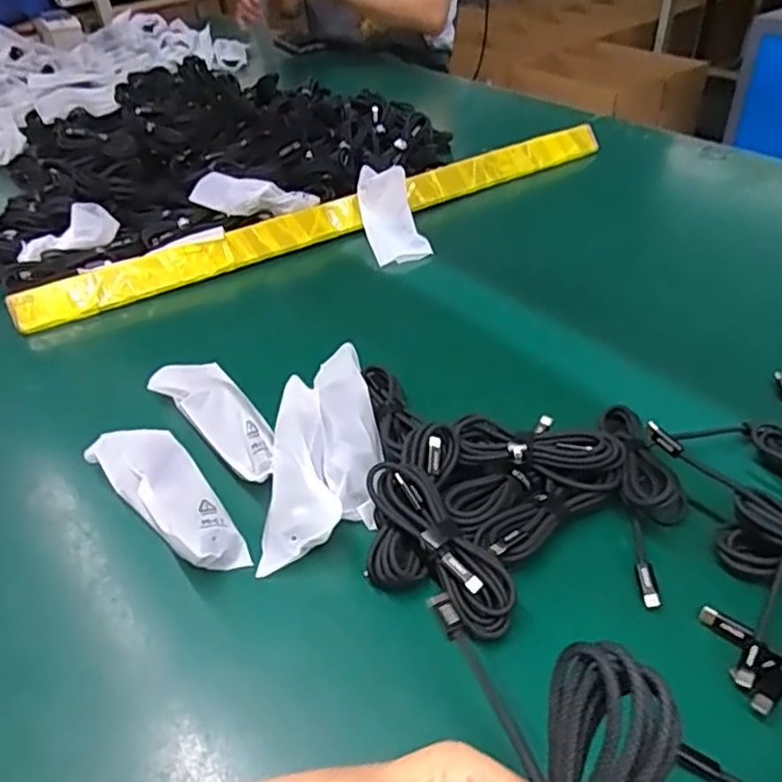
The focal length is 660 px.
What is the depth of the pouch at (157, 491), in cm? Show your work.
Endpoints: (114, 431), (241, 567)
Actual span ≈ 12.6 cm
Span in pixels = √((241 − 114)² + (567 − 431)²) = 186 px
Distance from the camera = focal length × actual span ÷ span in pixels = 660 × 12.6 ÷ 186 = 44.7 cm
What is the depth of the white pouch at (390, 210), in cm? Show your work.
Endpoints: (365, 165), (400, 263)
Actual span ≈ 11.8 cm
Span in pixels = √((400 − 365)² + (263 − 165)²) = 104 px
Distance from the camera = focal length × actual span ÷ span in pixels = 660 × 11.8 ÷ 104 = 74.9 cm
